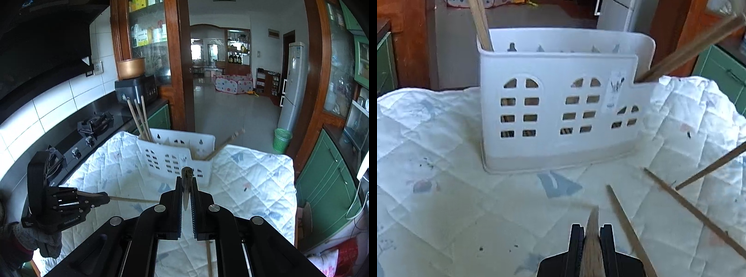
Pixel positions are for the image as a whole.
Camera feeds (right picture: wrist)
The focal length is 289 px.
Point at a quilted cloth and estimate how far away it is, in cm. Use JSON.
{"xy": [380, 186], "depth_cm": 25.7}
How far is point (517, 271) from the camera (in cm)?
23.3
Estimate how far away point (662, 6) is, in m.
1.308
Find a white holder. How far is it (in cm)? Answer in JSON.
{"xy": [562, 101], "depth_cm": 27.4}
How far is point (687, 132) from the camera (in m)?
0.441
